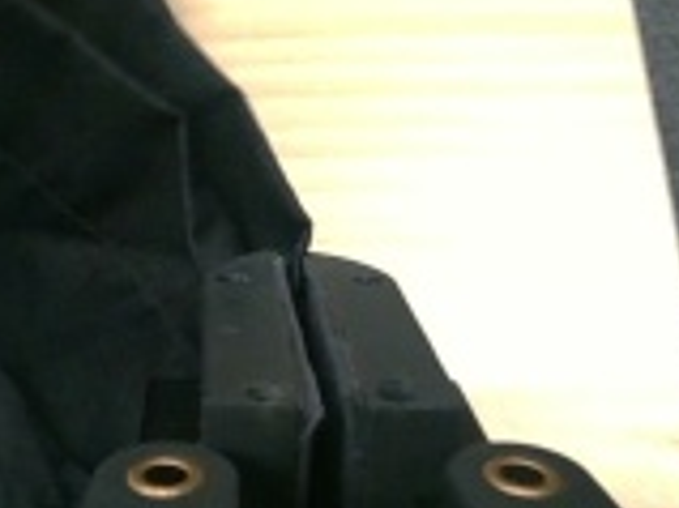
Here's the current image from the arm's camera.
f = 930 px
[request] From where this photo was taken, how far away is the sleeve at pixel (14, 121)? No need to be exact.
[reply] 6 inches
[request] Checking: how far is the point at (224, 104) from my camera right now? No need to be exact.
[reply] 7 inches
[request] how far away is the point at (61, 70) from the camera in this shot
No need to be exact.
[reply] 6 inches
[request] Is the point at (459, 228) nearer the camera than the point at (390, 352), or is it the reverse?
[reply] The point at (390, 352)
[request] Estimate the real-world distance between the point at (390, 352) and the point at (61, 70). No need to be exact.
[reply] 4 inches
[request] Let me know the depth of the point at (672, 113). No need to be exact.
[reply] 42 inches
